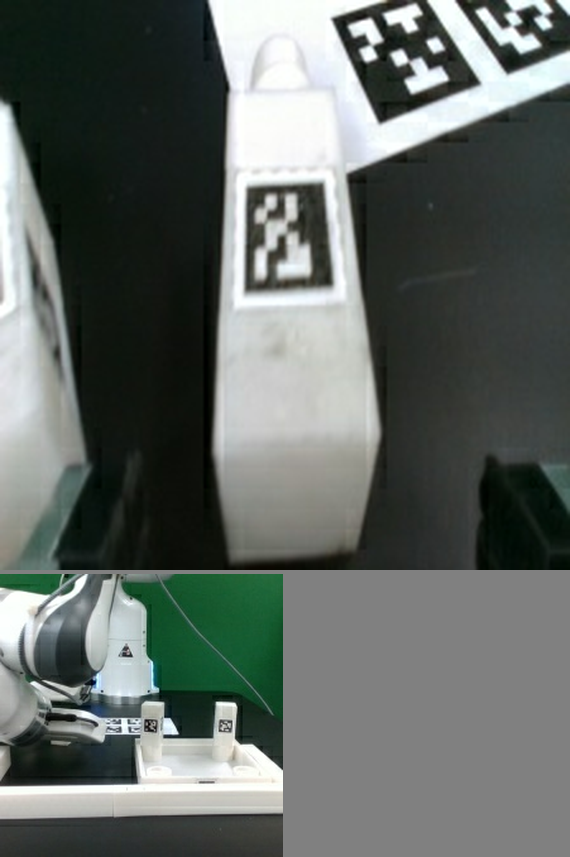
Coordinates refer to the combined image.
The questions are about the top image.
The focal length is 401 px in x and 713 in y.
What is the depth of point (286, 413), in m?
0.073
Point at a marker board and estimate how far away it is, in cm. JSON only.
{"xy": [433, 57], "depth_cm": 17.2}
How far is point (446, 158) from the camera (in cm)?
14.7
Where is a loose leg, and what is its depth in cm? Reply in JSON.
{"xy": [294, 306], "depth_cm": 8.3}
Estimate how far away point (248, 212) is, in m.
0.094
